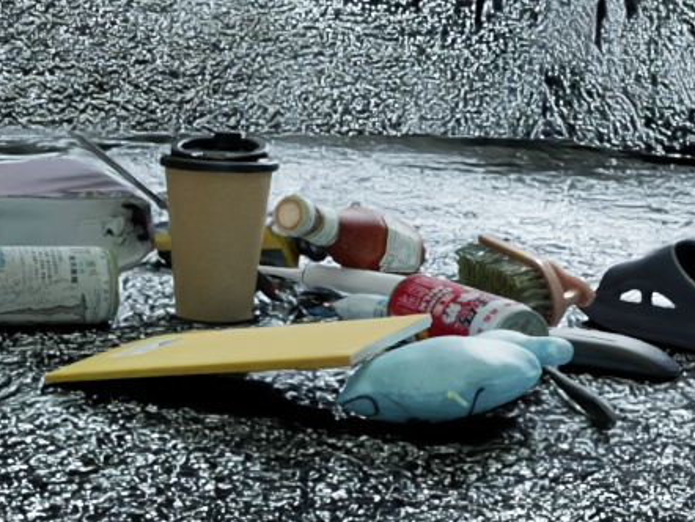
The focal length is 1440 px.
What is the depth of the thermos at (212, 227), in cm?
112.8
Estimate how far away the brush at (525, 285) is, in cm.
119.0
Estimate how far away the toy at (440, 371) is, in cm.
86.5
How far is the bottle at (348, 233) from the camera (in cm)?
126.6
